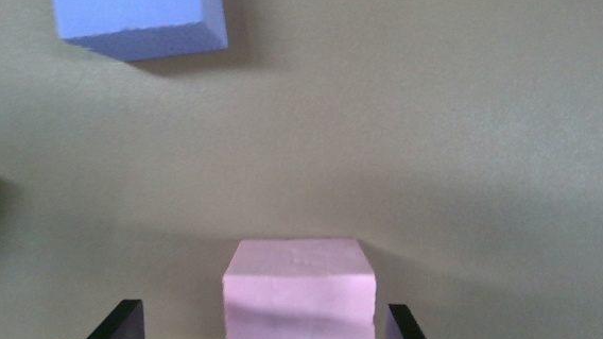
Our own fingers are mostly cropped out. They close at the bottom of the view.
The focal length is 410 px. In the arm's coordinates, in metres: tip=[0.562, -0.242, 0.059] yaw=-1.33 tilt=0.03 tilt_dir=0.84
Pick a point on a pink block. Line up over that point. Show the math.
Pink block: pixel (300, 321)
Spot straight below the gripper: (265, 321)
Error right in the image ≈ 0.014 m
Error up in the image ≈ 0.000 m
Image right, in the arm's axes = (cos(yaw), sin(yaw)) = (cos(-1.33), sin(-1.33)) = (0.238, -0.971)
Image up, in the arm's axes = (-sin(yaw), cos(yaw)) = (0.971, 0.238)
Move = error right × image right + error up × image up = 0.014 × (0.238, -0.971) + 0.000 × (0.971, 0.238) = (0.003, -0.014) m
New position = tip + move = (0.562, -0.242) + (0.003, -0.014) = (0.565, -0.256) m
Distance to move = √(0.003² + (-0.014)²) = 0.014 m
Lined up to begin with (within 0.02 m)? 0.014 < 0.02, so yes
